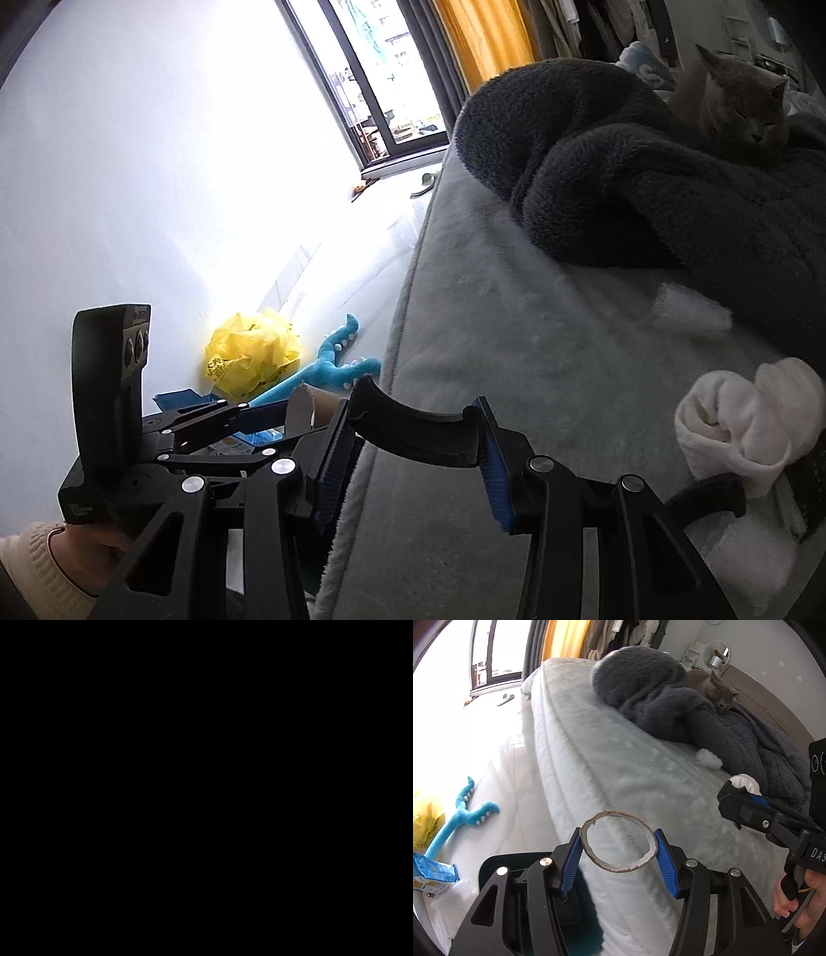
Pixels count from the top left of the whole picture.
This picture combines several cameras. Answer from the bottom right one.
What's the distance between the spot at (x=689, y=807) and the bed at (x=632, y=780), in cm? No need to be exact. I'd say 8 centimetres.
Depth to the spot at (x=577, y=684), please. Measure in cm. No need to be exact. The spot at (x=577, y=684) sits about 37 centimetres away.
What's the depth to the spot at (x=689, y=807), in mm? Estimated at 190 millimetres.
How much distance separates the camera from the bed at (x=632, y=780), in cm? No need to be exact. 20 centimetres.
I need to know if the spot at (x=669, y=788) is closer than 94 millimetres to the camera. No.
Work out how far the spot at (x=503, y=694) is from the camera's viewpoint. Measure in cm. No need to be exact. Depth: 106 centimetres.
